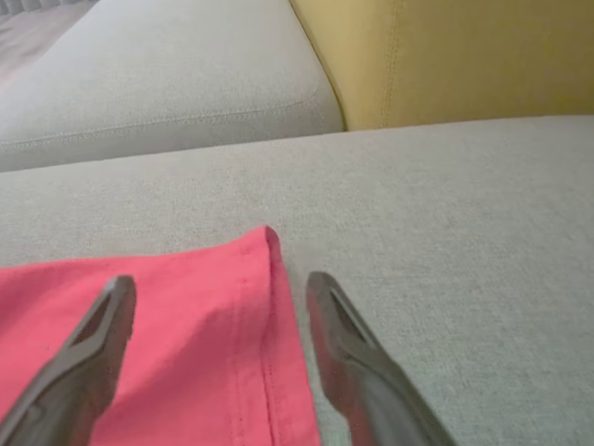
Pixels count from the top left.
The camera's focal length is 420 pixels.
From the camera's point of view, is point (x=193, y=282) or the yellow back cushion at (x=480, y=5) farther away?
yellow back cushion at (x=480, y=5)
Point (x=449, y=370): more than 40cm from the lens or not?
no
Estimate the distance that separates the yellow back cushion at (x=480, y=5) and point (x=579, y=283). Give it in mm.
321
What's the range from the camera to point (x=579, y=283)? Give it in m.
0.250
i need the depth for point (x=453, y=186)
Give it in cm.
32.5
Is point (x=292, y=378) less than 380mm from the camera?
yes
